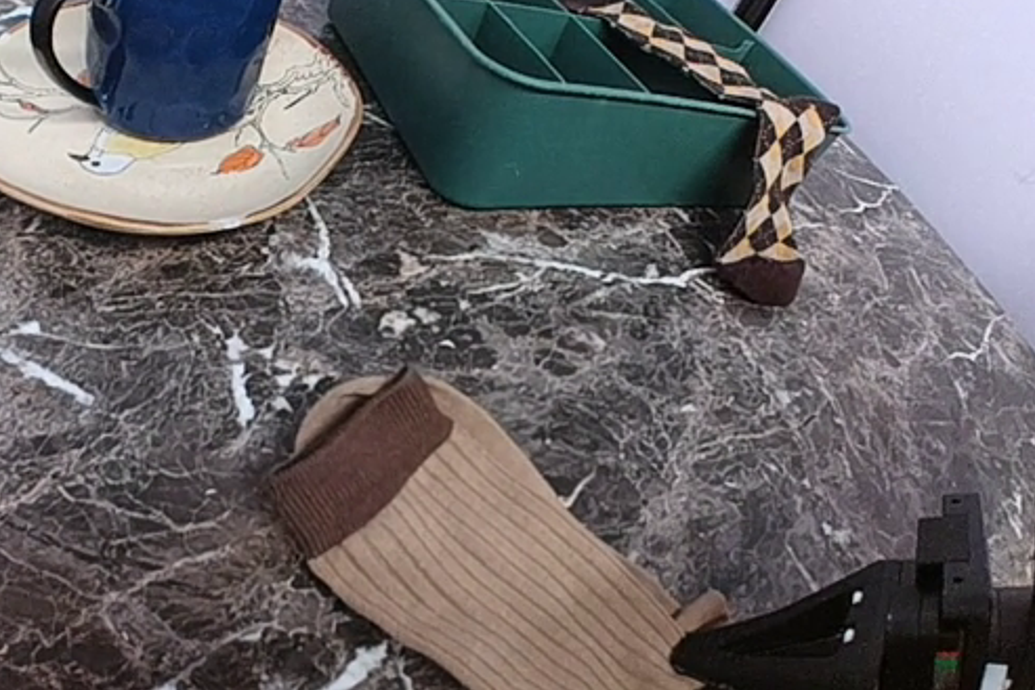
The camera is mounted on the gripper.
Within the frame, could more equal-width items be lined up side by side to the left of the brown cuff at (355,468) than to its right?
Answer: No
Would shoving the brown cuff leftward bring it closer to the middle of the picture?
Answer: No
